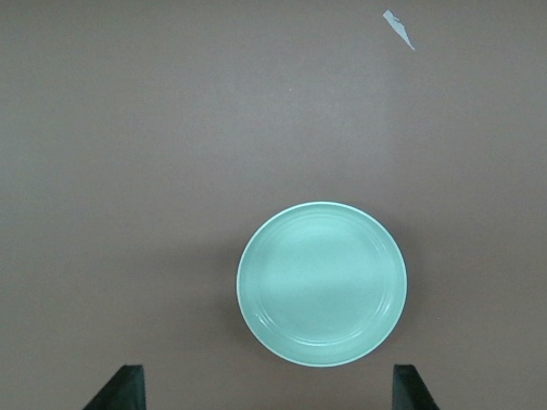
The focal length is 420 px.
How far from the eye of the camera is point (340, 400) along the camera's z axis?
1.698 ft

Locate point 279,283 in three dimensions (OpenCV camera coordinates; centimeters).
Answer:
(0.8, 9.4, 50.3)

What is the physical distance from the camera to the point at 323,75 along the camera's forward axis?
1.598ft

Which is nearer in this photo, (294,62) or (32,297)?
(294,62)

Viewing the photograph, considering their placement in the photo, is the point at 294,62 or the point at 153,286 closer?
the point at 294,62

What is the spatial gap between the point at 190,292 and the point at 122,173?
0.17 metres

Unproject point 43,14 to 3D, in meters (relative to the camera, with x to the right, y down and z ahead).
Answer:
(-0.263, -0.219, 0.499)

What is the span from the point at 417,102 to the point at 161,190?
0.32 m

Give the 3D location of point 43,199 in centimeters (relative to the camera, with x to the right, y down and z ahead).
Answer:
(-27.5, -0.7, 51.7)

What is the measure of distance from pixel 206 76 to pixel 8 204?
0.936 feet

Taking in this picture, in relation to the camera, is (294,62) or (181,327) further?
(181,327)

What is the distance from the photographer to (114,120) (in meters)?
0.51

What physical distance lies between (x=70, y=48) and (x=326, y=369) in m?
0.49

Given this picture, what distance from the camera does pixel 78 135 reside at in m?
0.51

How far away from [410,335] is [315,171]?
0.767ft

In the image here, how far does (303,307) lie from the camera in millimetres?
503

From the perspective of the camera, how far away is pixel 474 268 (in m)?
0.49

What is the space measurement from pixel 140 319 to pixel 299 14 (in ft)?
1.34

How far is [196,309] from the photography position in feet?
1.70

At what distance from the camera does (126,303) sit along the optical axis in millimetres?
522

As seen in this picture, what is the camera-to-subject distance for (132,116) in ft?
1.65
